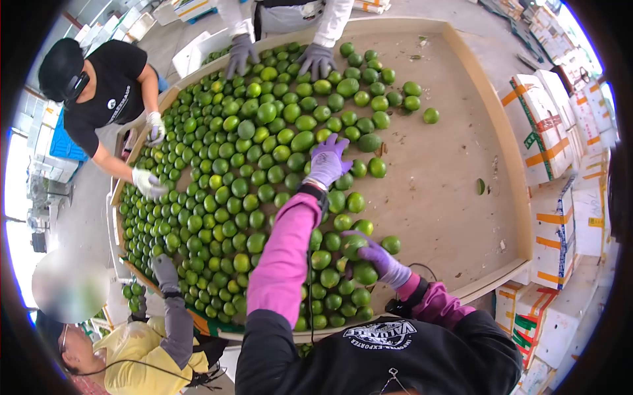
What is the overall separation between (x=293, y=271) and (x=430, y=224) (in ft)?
1.385

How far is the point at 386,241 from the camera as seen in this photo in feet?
1.681

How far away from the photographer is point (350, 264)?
0.403m

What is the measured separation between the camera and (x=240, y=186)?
1.881ft

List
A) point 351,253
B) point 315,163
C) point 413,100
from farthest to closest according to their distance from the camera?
point 413,100 → point 315,163 → point 351,253

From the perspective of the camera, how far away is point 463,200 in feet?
1.693

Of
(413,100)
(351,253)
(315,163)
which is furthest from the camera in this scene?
(413,100)

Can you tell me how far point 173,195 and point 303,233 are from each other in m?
0.574

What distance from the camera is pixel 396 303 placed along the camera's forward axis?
0.377 meters

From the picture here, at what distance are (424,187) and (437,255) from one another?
8.51 inches

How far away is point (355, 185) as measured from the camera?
1.864ft

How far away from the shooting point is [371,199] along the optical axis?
0.560m

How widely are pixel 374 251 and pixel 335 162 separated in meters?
0.218

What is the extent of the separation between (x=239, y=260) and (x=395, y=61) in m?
0.865

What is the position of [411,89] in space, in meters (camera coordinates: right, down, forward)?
(0.302, -0.321, 0.530)

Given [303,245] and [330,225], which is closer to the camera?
[303,245]

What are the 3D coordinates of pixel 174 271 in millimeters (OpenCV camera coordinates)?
(-472, 267, 517)

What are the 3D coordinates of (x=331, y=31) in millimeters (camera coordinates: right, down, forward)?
(51, -528, 512)

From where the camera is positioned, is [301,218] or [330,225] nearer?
[301,218]

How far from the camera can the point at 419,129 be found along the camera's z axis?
0.562 metres

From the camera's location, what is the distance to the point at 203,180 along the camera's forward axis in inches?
23.81

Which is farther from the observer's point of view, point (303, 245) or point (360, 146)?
point (360, 146)

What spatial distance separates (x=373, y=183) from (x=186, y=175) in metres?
0.686
